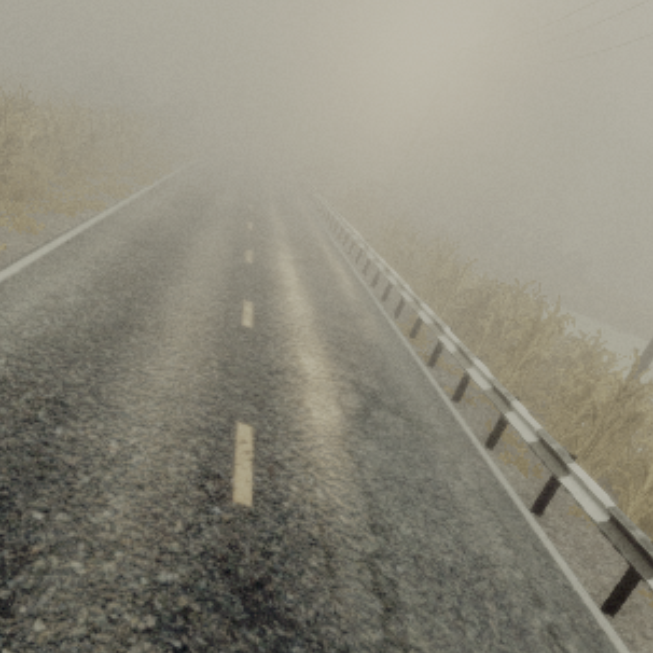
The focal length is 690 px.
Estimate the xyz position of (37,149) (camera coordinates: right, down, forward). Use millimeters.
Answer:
(-8477, -5034, 20485)

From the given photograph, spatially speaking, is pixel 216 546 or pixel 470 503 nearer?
pixel 216 546

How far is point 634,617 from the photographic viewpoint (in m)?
7.20

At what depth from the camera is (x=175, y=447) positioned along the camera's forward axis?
627 cm

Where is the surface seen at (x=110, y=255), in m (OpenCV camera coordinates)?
(-4.03, -1.27, 12.85)

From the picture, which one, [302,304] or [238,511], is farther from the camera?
[302,304]

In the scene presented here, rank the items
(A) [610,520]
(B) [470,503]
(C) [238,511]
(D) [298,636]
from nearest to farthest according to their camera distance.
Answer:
(D) [298,636], (C) [238,511], (A) [610,520], (B) [470,503]

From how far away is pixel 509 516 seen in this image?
8.10 m

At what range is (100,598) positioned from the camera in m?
3.90

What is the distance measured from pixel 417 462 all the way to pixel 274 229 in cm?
1739

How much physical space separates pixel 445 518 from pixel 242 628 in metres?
3.52

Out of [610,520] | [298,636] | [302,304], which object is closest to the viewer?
[298,636]

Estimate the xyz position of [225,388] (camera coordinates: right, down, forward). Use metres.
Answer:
(-1.24, 0.77, 8.23)

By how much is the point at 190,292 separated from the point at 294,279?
17.0ft

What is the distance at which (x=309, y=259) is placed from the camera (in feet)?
69.7

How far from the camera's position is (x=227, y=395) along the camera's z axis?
8.05 meters

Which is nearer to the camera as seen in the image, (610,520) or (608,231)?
(610,520)

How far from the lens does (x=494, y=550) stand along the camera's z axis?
6.95m

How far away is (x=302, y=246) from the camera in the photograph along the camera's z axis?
23.5 meters

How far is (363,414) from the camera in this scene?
30.7ft
